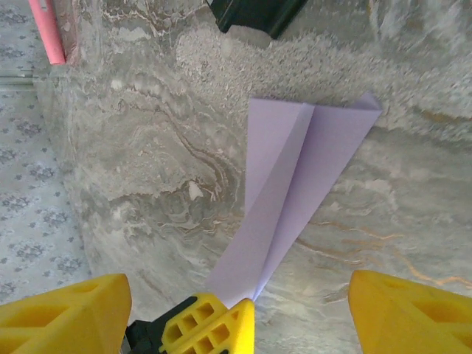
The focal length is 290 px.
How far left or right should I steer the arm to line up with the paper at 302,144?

3.8 cm right

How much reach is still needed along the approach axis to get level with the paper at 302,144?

9.3 cm

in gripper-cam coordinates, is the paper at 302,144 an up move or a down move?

up

